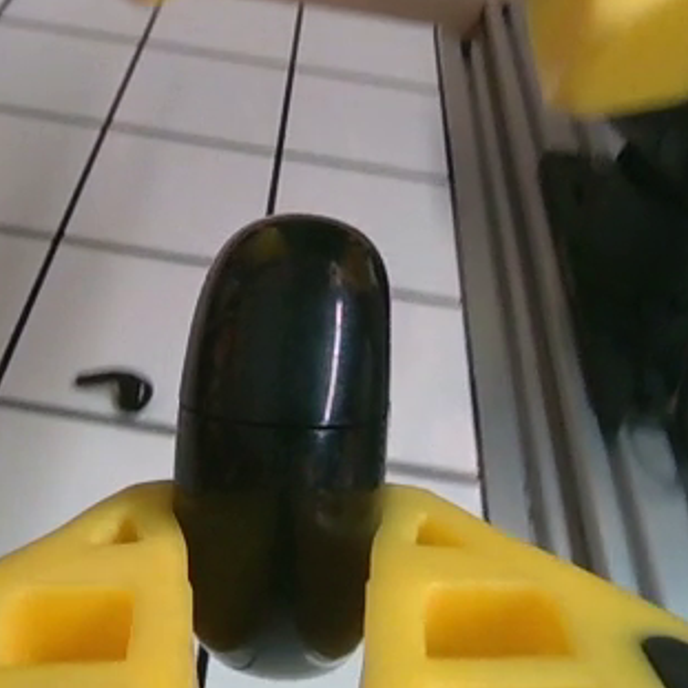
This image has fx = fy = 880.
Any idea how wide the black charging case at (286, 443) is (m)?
Roughly 0.019 m.
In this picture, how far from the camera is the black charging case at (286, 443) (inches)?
Roughly 3.0 in.
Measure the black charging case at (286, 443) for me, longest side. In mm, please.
Roughly 43 mm.
